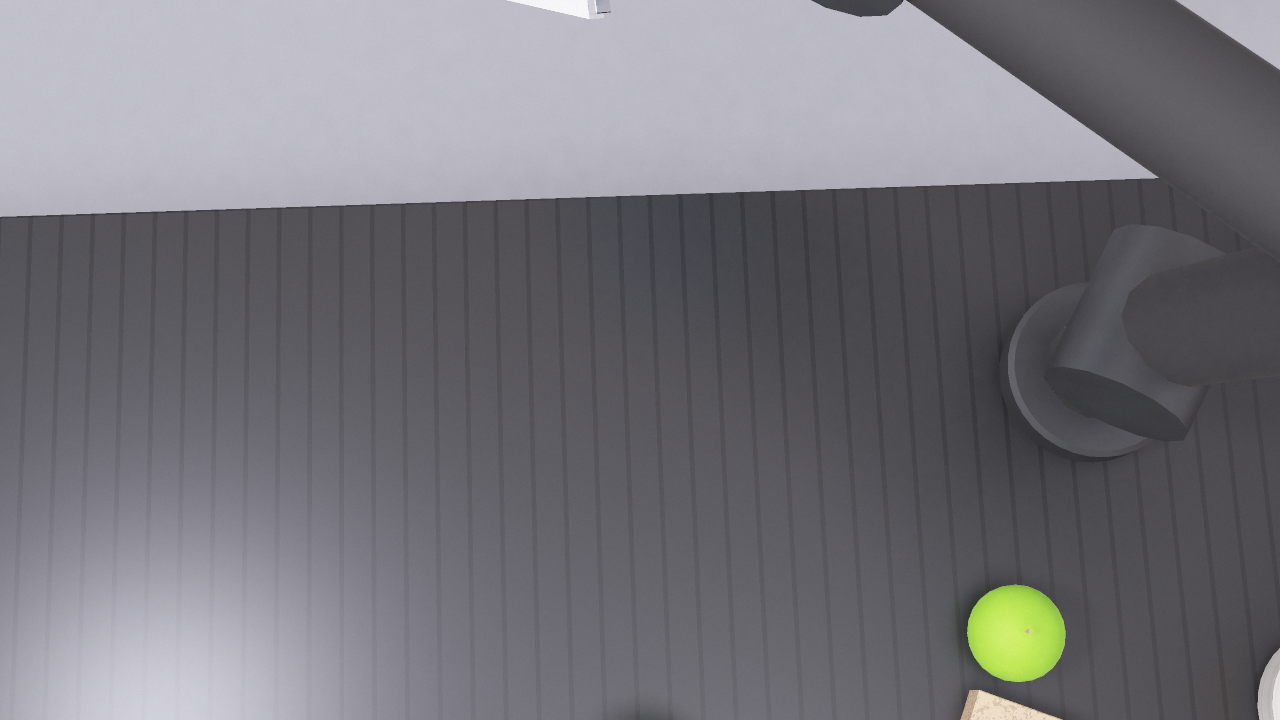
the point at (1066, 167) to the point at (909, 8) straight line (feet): 1.0
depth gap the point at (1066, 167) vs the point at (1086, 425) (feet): 3.2
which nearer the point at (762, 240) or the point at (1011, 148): point at (762, 240)
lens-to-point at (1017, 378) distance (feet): 3.8
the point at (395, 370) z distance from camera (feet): 3.9
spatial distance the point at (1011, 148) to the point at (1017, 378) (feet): 3.4
